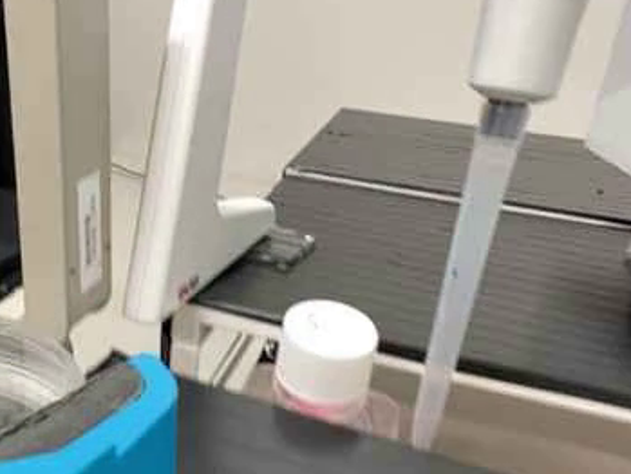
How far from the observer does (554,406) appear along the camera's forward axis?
36.1 centimetres

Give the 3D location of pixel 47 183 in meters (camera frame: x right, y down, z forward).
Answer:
(-0.103, -0.021, 0.307)

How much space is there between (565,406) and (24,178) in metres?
0.244

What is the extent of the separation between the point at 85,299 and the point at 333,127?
46.5cm

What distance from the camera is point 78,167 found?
0.315 m

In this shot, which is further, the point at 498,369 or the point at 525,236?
the point at 525,236

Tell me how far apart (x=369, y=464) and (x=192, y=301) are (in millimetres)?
138

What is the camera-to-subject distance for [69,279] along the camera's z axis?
0.324 m

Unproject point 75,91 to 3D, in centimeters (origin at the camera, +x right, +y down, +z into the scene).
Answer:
(-9.0, -5.5, 30.3)

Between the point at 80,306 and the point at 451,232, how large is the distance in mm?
277

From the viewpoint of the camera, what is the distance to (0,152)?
1058 mm

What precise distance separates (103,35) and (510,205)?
1.212ft

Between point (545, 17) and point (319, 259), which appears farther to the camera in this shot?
point (319, 259)

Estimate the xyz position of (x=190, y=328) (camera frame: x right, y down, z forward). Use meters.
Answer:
(-0.060, 0.044, 0.389)

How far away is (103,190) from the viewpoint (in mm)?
340

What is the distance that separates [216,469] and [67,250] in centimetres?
10.9

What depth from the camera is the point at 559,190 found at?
2.106ft

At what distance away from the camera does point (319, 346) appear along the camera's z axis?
12.25 inches

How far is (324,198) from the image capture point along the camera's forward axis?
57.5cm

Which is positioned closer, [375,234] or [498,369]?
[498,369]

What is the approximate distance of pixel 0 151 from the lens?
1058 mm
